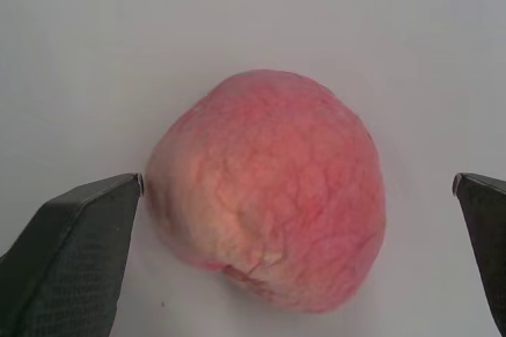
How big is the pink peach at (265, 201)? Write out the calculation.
Actual size ≈ 4.7 cm
Endpoints: (230, 276), (320, 86)
Apparent size = √((320 − 230)² + (276 − 86)²) = 210 px
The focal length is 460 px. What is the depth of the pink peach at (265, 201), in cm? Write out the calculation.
Depth = focal length × actual size ÷ apparent size = 460 × 4.7 ÷ 210 = 10.3 cm
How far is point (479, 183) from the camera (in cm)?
9.2
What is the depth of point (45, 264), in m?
0.06
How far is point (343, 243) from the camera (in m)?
0.10
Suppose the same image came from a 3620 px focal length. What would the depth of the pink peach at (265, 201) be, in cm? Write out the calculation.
Depth = focal length × actual size ÷ apparent size = 3620 × 4.7 ÷ 210 = 81.0 cm
